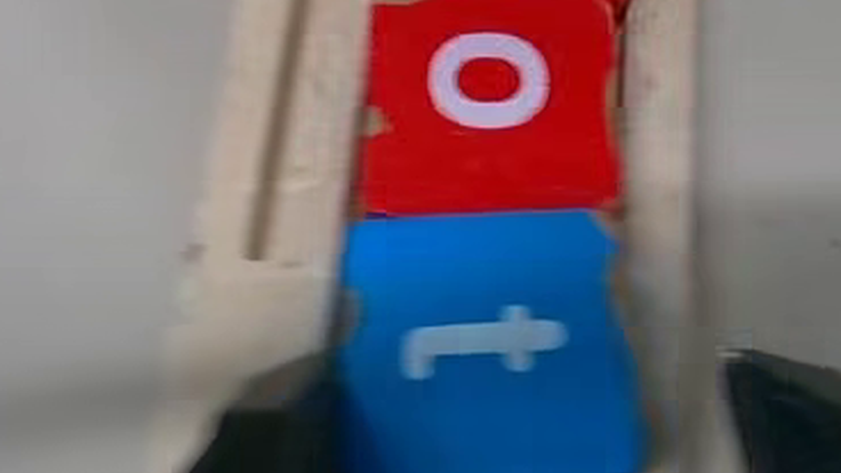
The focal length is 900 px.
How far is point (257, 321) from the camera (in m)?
0.114
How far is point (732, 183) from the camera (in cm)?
12.3
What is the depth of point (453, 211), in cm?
10.8
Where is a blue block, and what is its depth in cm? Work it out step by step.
Location: (483, 359)
Edge pixels: (339, 364), (629, 349)
Apparent span = √((629 - 339)² + (364 - 349)²) = 290 px
Physical span ≈ 3.2 cm
Distance = focal length × physical span / apparent span = 900 × 3.2 / 290 = 9.9 cm
